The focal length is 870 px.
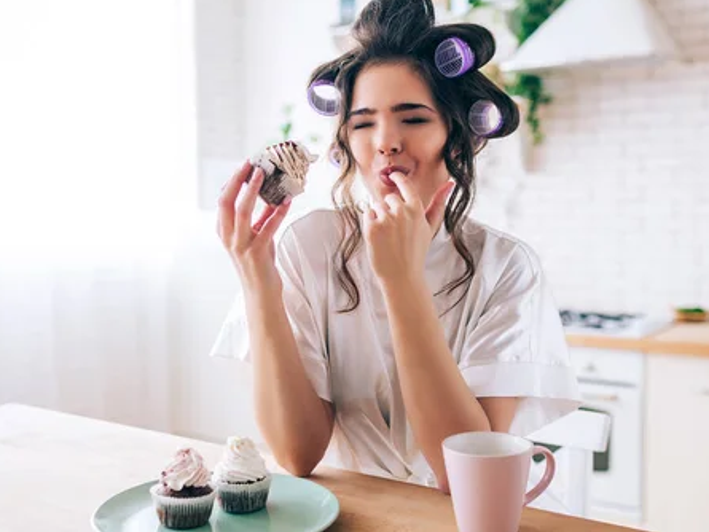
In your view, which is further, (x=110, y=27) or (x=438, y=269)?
(x=110, y=27)

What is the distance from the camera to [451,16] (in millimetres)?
3784

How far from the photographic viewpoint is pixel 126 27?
384cm

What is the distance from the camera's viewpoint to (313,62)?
433 centimetres

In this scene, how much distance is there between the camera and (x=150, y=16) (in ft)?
13.0

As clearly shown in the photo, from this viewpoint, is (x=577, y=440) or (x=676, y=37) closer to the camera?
(x=577, y=440)

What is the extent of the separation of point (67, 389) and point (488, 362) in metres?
2.61

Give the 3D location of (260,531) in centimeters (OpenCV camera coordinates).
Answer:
(-11, 31, 103)

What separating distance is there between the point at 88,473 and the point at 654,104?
112 inches

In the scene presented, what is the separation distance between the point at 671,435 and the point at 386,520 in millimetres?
2028

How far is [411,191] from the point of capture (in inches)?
52.4

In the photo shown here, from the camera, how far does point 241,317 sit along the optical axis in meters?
1.58

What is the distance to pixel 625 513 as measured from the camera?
2.94 meters

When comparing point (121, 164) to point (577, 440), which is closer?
point (577, 440)

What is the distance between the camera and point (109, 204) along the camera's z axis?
3762 mm

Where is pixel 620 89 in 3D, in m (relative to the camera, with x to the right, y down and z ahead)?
(1.07, -0.71, 3.50)

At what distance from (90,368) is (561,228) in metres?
2.09

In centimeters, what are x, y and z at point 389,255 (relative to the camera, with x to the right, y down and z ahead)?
(5, -2, 127)

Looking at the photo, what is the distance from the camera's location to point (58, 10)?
3481 millimetres

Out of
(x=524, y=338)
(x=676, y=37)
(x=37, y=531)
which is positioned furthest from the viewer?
(x=676, y=37)

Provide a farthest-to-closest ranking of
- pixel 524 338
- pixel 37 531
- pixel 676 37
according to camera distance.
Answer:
pixel 676 37 → pixel 524 338 → pixel 37 531

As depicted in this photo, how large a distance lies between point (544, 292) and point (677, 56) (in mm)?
2204

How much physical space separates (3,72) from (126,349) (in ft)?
4.30
